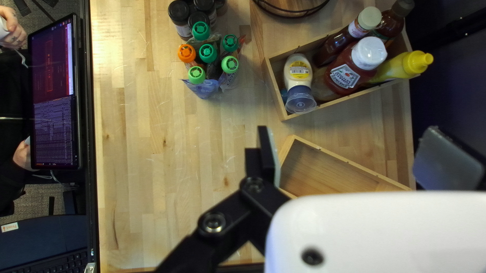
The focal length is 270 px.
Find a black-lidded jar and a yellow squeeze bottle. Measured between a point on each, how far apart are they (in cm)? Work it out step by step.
Black-lidded jar: at (181, 10), depth ~ 53.2 cm
Yellow squeeze bottle: at (404, 66), depth ~ 47.4 cm
Difference in the image plane ~ 42.8 cm
Depth difference = 53.2 - 47.4 = 5.8 cm
Distance = sqrt(difference in the image plane**2 + depth difference**2) = sqrt(42.8**2 + 5.8**2) = 43.2 cm
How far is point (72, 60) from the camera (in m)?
0.61
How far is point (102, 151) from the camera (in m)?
0.63
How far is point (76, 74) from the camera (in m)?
0.61
